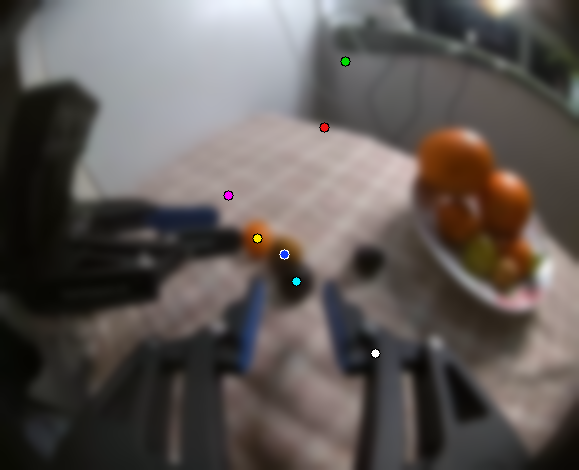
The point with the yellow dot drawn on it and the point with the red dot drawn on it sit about twenty-five centimetres from each other.
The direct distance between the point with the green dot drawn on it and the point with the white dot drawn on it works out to sixty-four centimetres.
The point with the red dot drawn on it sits thirty-four centimetres from the camera.
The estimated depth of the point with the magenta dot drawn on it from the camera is twenty-four centimetres.
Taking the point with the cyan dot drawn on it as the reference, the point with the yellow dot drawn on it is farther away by three centimetres.
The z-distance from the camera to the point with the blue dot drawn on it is sixteen centimetres.
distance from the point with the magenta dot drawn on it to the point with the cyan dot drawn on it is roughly fourteen centimetres
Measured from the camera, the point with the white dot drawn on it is six centimetres away.
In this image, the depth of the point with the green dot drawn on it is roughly forty-six centimetres.
